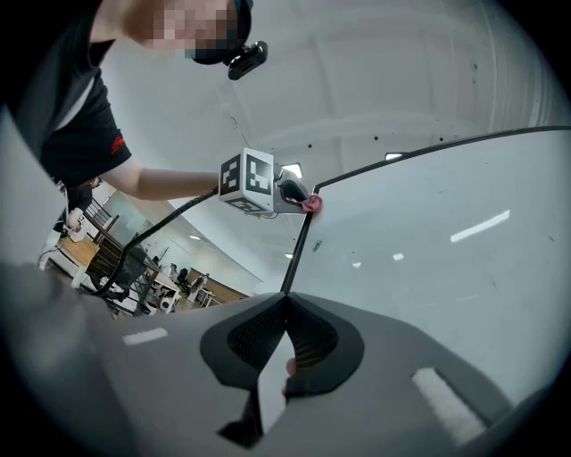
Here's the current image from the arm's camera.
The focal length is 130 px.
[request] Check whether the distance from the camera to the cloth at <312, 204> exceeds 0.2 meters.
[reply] yes
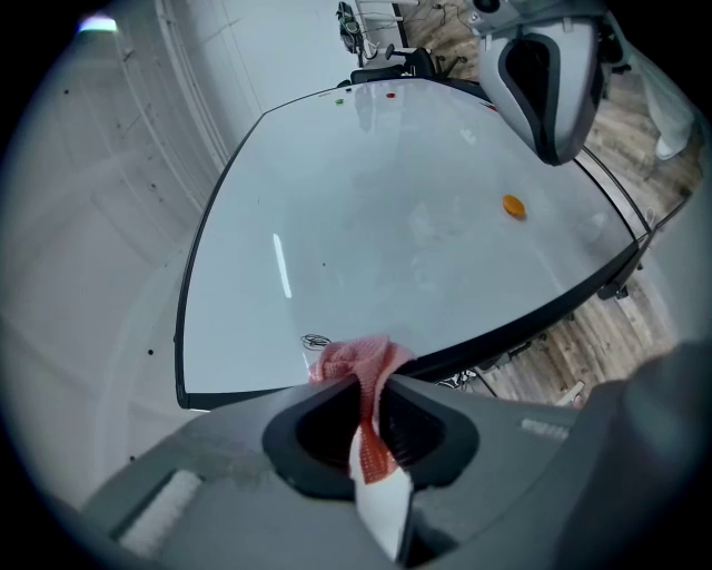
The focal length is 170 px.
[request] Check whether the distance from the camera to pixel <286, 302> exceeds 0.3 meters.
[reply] no
